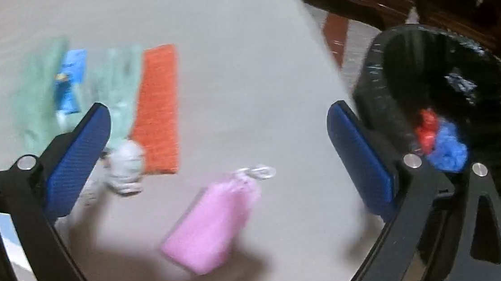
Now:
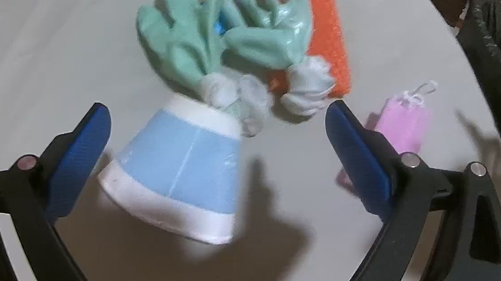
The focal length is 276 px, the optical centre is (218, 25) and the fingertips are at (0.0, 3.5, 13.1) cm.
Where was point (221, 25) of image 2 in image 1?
[72, 106]
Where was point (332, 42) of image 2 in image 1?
[158, 124]
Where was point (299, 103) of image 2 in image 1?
[115, 184]
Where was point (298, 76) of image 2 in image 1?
[111, 161]
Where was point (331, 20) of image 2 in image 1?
[163, 100]
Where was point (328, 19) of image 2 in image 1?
[161, 99]
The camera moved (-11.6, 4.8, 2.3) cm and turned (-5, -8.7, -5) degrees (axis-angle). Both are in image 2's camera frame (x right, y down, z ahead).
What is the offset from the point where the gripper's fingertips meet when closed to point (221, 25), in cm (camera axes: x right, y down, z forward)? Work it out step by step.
In image 1: (72, 106)
Lens distortion: too large to triangulate
Estimated depth ≈ 24.4 cm
Right of the camera = (x − centre x) × depth ÷ focal length = (221 − 218) × 24.4 ÷ 276 = 0.3 cm
Down from the camera = (y − centre y) × depth ÷ focal length = (25 − 25) × 24.4 ÷ 276 = 0.0 cm
Offset = (right, down, depth) − fingertips = (0.3, 0.0, 24.4) − (0.0, 3.5, 13.1) = (0.3, -3.5, 11.3) cm
Between the fingers? no
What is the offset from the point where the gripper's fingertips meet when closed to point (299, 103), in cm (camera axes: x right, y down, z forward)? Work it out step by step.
In image 1: (115, 184)
Lens distortion: too large to triangulate
Estimated depth ≈ 17.3 cm
Right of the camera ≈ 5.4 cm
Down from the camera ≈ 5.2 cm
Offset = (right, down, depth) − fingertips = (5.4, 5.2, 17.3) − (0.0, 3.5, 13.1) = (5.4, 1.7, 4.2) cm
Between the fingers? no
